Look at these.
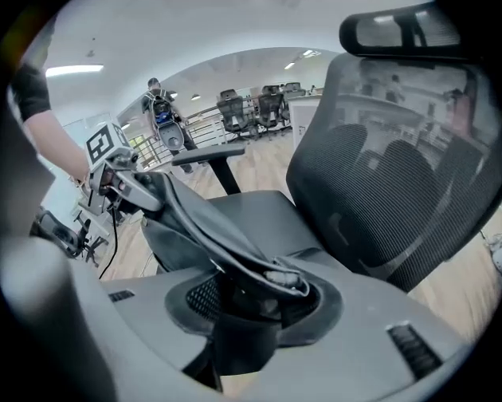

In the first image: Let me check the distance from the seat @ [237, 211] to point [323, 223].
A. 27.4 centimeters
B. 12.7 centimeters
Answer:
A.
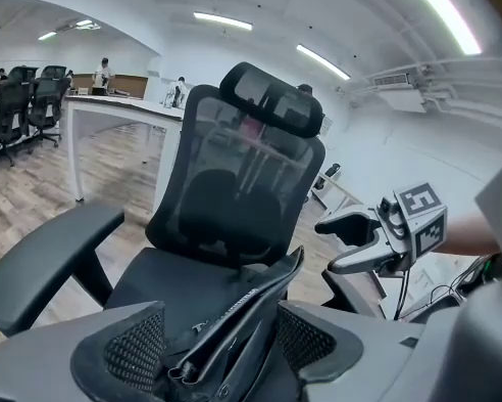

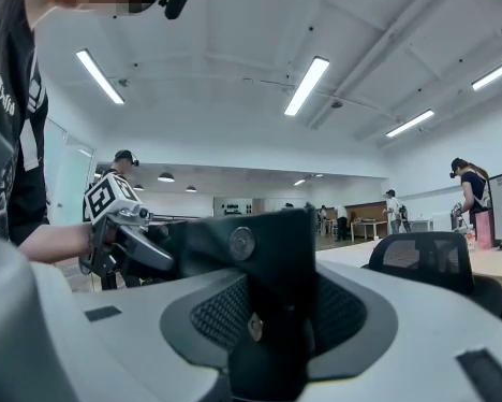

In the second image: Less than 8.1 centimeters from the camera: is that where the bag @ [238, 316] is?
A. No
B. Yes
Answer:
A.
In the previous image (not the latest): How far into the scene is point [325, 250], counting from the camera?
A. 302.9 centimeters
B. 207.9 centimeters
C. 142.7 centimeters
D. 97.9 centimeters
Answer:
B.
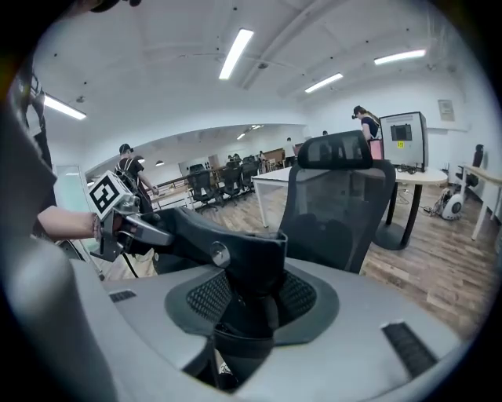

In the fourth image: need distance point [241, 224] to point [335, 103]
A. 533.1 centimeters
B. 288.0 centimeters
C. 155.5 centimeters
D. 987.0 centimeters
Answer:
A.
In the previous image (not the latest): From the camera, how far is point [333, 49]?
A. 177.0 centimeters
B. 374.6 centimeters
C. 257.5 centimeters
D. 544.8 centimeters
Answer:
A.
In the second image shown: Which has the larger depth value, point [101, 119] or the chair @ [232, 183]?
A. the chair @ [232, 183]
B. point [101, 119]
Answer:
B.
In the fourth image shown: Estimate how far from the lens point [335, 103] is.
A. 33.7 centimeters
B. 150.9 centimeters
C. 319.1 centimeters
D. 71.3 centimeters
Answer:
C.
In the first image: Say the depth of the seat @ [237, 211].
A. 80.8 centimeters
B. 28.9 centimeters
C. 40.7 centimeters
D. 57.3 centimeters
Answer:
C.
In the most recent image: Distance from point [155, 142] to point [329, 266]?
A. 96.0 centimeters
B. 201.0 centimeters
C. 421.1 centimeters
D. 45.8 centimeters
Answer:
C.
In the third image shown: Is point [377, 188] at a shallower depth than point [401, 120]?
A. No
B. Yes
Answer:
A.
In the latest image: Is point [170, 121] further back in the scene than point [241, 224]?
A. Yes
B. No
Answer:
A.
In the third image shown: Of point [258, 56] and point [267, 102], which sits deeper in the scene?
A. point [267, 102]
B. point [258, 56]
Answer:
A.
